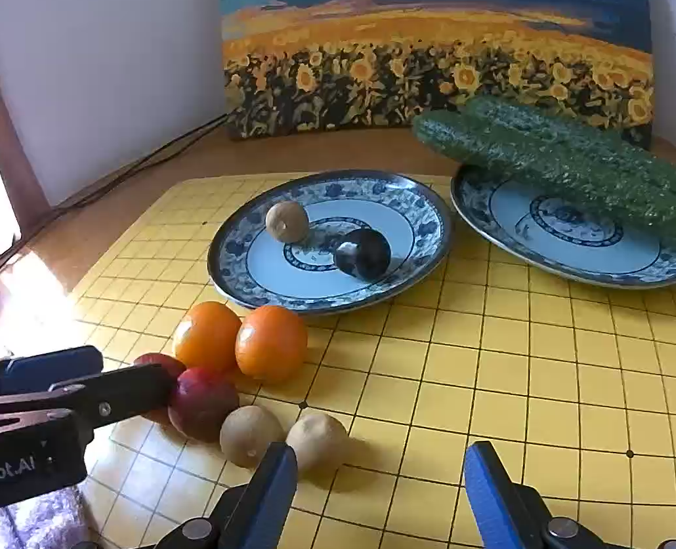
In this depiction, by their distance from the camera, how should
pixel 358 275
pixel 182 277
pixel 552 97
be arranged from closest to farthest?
pixel 358 275, pixel 182 277, pixel 552 97

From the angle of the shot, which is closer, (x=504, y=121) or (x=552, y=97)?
(x=504, y=121)

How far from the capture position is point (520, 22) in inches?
13.33

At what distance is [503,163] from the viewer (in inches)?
9.45

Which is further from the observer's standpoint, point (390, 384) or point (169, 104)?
point (169, 104)

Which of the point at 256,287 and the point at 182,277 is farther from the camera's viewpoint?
the point at 182,277

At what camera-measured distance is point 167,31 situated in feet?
1.460

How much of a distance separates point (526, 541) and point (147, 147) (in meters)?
0.609

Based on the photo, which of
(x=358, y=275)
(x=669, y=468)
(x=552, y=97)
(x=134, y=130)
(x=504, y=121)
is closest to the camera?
(x=669, y=468)

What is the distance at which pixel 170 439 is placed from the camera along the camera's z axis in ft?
0.536

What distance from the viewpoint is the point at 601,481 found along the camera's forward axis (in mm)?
115

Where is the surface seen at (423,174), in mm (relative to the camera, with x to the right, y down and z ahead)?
(67, -82, 315)

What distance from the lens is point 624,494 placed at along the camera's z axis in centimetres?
10.8

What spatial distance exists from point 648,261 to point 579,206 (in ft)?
0.221

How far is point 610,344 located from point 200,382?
0.621ft

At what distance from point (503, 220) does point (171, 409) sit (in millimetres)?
215

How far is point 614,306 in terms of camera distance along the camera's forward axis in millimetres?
181

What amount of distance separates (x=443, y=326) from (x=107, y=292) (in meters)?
0.237

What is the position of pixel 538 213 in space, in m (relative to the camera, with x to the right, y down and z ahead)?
(0.132, -0.045, 0.246)

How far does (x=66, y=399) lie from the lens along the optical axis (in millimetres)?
102

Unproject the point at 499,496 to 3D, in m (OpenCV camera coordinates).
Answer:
(0.037, 0.050, 0.076)

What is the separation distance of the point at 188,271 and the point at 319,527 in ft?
0.625

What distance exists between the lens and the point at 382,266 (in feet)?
0.679
